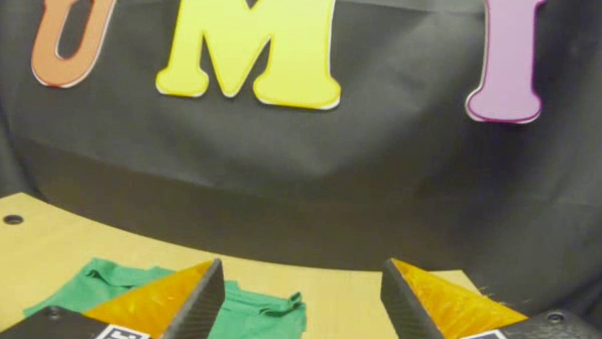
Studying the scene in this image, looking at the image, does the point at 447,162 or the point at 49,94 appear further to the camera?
the point at 49,94

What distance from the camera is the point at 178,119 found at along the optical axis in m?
0.551

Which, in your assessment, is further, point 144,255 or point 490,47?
point 144,255

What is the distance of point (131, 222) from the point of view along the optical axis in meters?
0.626

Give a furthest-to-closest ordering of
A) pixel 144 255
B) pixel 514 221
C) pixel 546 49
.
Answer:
pixel 144 255
pixel 514 221
pixel 546 49

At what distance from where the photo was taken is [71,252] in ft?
1.632

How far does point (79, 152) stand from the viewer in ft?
1.933

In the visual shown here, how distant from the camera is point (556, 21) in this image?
396 millimetres

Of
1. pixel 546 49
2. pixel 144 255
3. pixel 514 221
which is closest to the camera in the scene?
pixel 546 49

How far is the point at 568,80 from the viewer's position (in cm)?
41.7

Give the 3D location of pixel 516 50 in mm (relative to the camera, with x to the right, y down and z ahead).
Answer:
(364, -210, 415)

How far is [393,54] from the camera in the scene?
47.2 centimetres

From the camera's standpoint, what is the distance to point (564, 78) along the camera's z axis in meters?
0.418

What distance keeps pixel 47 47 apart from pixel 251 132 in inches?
23.85

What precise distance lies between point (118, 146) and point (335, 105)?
0.436m

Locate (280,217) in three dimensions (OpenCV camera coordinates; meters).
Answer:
(-0.036, 0.098, 0.571)

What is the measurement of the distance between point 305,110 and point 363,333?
0.413m

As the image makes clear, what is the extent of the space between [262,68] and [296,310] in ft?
1.505

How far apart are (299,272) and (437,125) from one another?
392mm

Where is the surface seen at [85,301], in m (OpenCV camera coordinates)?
(-0.327, 0.246, 0.373)

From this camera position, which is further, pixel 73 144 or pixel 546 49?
pixel 73 144

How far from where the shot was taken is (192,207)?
1.926ft

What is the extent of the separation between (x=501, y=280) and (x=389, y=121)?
0.450 m
